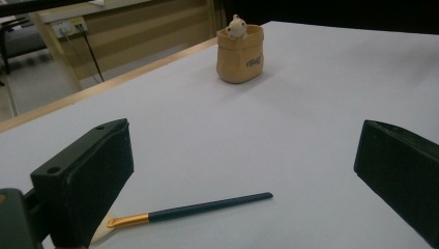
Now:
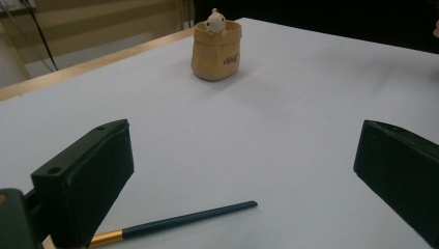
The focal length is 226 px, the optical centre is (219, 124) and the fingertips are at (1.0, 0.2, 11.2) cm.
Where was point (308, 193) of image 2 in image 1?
[325, 187]
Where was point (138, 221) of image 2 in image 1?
[162, 207]
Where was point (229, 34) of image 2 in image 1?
[250, 37]
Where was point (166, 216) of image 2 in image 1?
[187, 203]
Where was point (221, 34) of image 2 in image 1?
[242, 38]
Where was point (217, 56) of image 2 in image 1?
[240, 59]
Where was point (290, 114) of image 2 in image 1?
[312, 112]
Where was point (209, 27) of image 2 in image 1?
[230, 32]
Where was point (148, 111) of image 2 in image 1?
[175, 114]
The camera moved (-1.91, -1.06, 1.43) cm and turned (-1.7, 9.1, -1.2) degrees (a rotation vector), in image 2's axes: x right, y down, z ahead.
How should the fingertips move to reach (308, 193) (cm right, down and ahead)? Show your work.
Match in image 1: (325, 187)
Lens distortion: small
Without the rotation = (325, 187) rotated by (1.7, -9.1, 1.2) degrees = (282, 178)
Disparity in x = 282 - 308 = -26 px
Pixels from centre = 282 - 219 = 63 px
Depth = (focal length * move right - pixels from centre * move ahead) / disparity = (226 * (-1.91) - 63 * 1.43) / (-26) = (-431.66 - 90.09) / (-26) = -521.75 / (-26) = 20.1 cm
Right of the camera = (x - centre x) * depth / focal length = (308 - 219) * 20.1 / 226 = 7.9 cm
Down from the camera = (y - centre y) * depth / focal length = (193 - 124) * 20.1 / 226 = 6.1 cm
Offset = (right, down, depth) - fingertips = (7.9, 6.1, 20.1) - (1.0, 0.2, 11.2) = (6.9, 5.9, 8.9) cm
Between the fingers? no
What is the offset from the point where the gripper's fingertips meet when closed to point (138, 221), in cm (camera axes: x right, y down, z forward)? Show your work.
Match in image 1: (162, 207)
Lens distortion: small
Without the rotation = (162, 207) rotated by (1.7, -9.1, 1.2) degrees = (121, 202)
Disparity in y = 202 - 221 = -19 px
Pixels from centre = 202 - 124 = 78 px
Depth = (focal length * move down - pixels from centre * move ahead) / disparity = (226 * (-1.06) - 78 * 1.43) / (-19) = (-239.56 - 111.54) / (-19) = -351.1 / (-19) = 18.5 cm
Right of the camera = (x - centre x) * depth / focal length = (138 - 219) * 18.5 / 226 = -6.6 cm
Down from the camera = (y - centre y) * depth / focal length = (221 - 124) * 18.5 / 226 = 7.9 cm
Offset = (right, down, depth) - fingertips = (-6.6, 7.9, 18.5) - (1.0, 0.2, 11.2) = (-7.6, 7.7, 7.3) cm
Between the fingers? no
